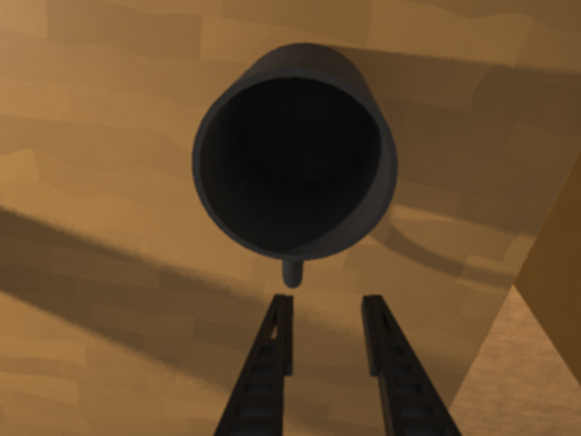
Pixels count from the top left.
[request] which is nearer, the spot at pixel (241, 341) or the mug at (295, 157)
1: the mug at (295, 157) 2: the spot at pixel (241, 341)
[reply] 1: the mug at (295, 157)
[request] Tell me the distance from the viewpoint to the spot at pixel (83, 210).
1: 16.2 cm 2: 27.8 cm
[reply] 2: 27.8 cm
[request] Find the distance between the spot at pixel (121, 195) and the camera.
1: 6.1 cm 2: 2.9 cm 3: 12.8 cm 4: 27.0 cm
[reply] 4: 27.0 cm
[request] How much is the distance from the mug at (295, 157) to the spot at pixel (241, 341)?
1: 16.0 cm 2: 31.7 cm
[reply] 1: 16.0 cm
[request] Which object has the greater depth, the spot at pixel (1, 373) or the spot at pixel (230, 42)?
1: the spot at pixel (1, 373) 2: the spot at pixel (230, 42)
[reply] 1: the spot at pixel (1, 373)
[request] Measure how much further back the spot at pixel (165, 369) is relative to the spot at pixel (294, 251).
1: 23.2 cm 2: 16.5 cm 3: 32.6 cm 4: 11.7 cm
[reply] 2: 16.5 cm
